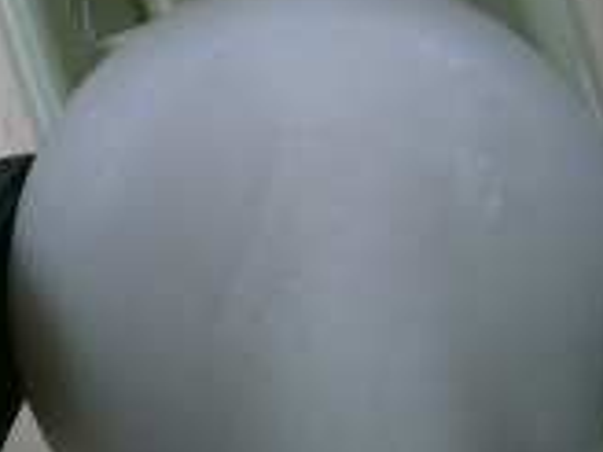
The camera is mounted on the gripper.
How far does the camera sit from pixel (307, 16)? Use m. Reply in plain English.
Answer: The depth is 0.071 m.
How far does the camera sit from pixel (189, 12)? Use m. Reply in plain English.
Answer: The depth is 0.073 m.
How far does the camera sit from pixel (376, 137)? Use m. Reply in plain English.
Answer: The depth is 0.070 m.
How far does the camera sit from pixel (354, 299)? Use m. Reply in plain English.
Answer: The depth is 0.071 m.
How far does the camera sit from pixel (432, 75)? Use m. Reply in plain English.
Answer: The depth is 0.071 m.
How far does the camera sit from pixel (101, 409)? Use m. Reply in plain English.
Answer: The depth is 0.075 m.
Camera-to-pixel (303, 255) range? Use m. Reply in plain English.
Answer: It's about 0.070 m away.
